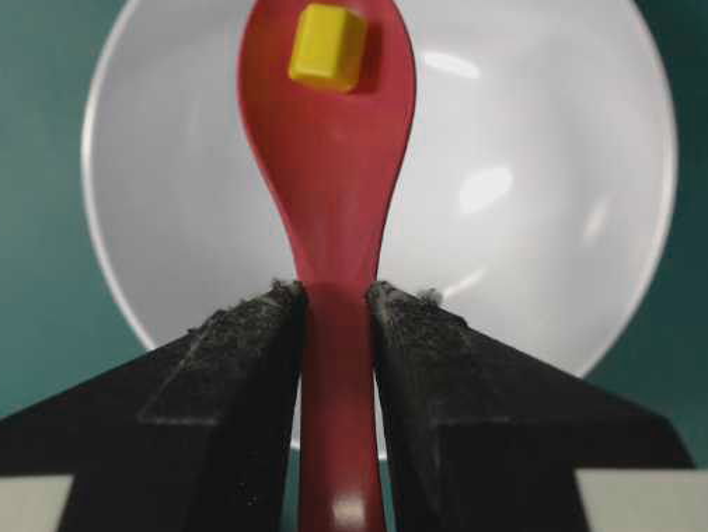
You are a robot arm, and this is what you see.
Tell me which of the spoon near (331,202) and the spot at pixel (460,202) sits nearer to the lens. Write 'unknown' for anything that's not in the picture.
Answer: The spoon near (331,202), it seems.
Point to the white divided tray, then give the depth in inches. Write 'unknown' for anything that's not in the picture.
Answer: unknown
